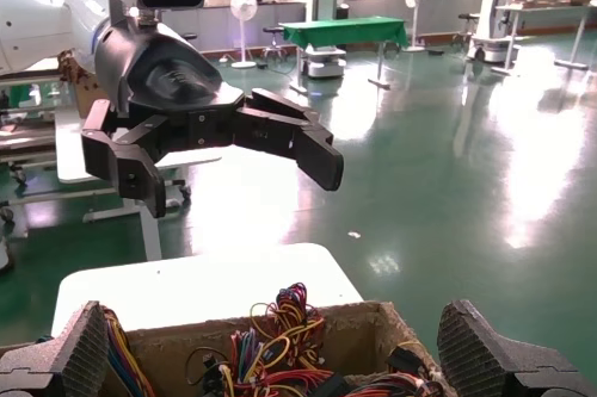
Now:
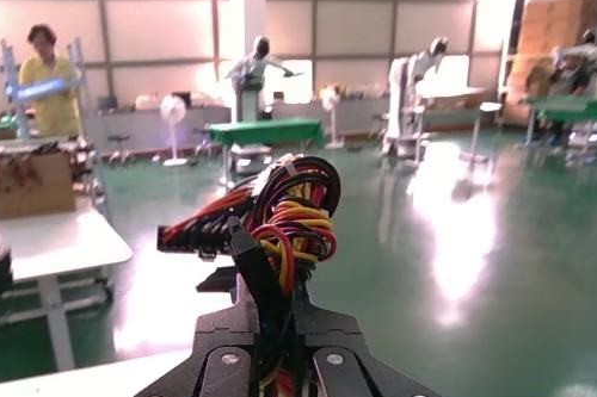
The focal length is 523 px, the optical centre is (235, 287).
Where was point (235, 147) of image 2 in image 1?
[309, 48]
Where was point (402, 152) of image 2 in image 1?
[491, 56]
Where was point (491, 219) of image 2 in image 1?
[582, 134]
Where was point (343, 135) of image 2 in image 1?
[424, 37]
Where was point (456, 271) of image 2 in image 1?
[534, 189]
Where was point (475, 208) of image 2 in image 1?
[566, 121]
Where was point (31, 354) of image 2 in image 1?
[120, 248]
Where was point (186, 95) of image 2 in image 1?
out of view
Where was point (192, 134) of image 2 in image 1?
[262, 34]
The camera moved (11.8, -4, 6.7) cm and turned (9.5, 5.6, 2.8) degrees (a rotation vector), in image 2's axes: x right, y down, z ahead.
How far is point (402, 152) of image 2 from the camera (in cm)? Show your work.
Same point in image 1: (491, 56)
Lens distortion: small
With the camera's turn undone = (491, 56) rotated by (-9.5, -5.6, -2.8) degrees = (410, 150)
Disparity in x = 410 - 402 = 8 px, too small to triangulate
Depth by eye ~ 644.0 cm
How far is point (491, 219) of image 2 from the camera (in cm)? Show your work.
Same point in image 1: (582, 134)
Lens distortion: small
With the camera's turn undone = (582, 134) rotated by (-9.5, -5.6, -2.8) degrees = (497, 216)
Disparity in x = 497 - 491 = 6 px, too small to triangulate
Depth by eye ~ 398.7 cm
